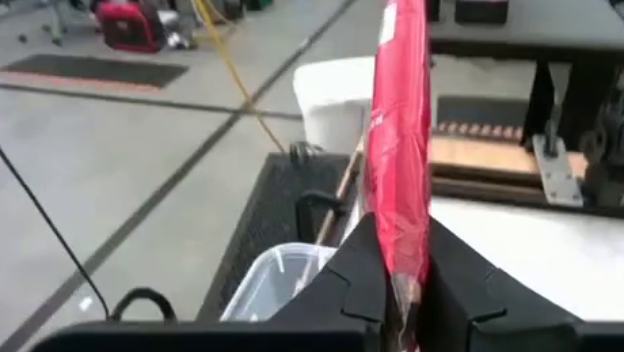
Q: How far does pixel (278, 38) lie from the point of view of this shot? [meters]
A: 4.15 metres
Q: Work out how far pixel (415, 167) is from the camera's viewpoint. [meters]
A: 0.08 metres
Q: Work out whether pixel (53, 184) or pixel (75, 94) is the more distant one.
A: pixel (75, 94)
Q: Along the viewing direction, how far away is pixel (505, 154)? [meters]
A: 0.73 metres
Q: From the camera's viewpoint, is pixel (26, 90) closer in than pixel (156, 52)? Return a boolean.
A: true
Q: Tell me how far it is between pixel (26, 90) and pixel (278, 38). [meters]
A: 2.03 metres
